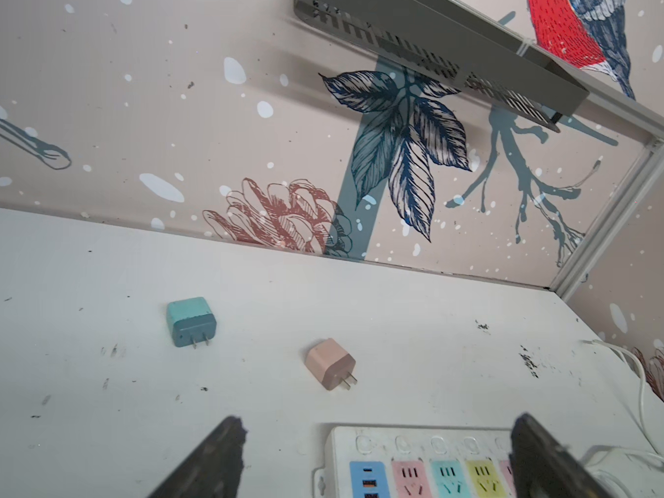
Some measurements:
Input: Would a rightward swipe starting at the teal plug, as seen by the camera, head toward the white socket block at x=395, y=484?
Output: yes
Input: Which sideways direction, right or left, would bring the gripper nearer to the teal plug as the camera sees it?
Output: left
